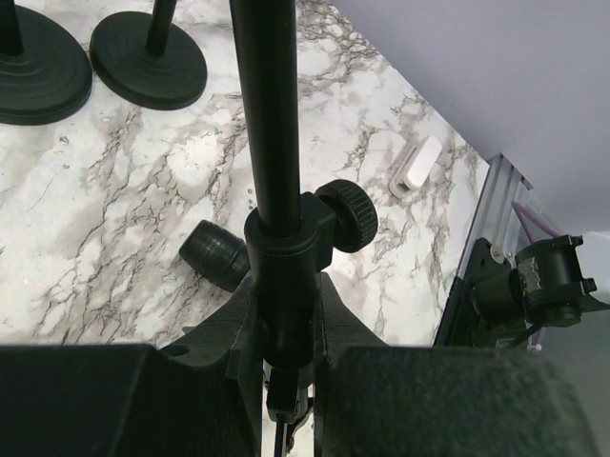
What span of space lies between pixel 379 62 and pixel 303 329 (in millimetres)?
597

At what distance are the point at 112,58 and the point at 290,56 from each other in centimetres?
35.6

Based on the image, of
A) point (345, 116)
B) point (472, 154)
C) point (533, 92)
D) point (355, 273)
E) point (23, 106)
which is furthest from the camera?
point (472, 154)

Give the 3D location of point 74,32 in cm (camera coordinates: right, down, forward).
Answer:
(-22.2, -19.1, 35.1)

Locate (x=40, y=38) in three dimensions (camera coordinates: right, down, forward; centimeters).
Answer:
(-22.7, -16.5, 31.3)

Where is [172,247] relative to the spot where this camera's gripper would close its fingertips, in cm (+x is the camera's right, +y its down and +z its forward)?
(-11.3, -0.7, 17.7)

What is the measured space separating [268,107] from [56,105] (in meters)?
0.321

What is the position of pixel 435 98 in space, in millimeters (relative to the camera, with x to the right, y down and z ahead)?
(218, -232, 639)

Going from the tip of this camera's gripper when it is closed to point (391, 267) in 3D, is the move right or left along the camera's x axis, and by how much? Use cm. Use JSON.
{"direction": "right", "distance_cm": 10.6}

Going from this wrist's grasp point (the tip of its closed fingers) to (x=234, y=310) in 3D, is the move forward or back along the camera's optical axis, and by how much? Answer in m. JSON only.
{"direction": "back", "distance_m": 0.047}

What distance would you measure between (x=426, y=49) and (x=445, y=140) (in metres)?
0.147

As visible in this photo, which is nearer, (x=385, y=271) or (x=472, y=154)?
(x=385, y=271)

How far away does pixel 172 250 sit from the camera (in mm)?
325

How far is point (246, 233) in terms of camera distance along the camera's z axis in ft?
0.311

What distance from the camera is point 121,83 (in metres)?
0.342

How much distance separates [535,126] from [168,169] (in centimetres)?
56.9

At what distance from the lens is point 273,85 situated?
2.64 inches

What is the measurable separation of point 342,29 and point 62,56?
404 millimetres

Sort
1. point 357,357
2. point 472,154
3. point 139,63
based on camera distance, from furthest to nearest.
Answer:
point 472,154 > point 139,63 > point 357,357

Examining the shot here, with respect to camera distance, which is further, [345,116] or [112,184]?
[345,116]

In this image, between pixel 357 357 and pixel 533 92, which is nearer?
pixel 357 357

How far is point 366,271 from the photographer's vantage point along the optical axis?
0.426m

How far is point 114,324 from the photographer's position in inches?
11.17

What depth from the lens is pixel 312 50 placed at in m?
0.518

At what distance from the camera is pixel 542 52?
525 mm

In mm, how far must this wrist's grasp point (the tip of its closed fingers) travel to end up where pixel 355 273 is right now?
276

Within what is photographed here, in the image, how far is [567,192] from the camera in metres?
0.650
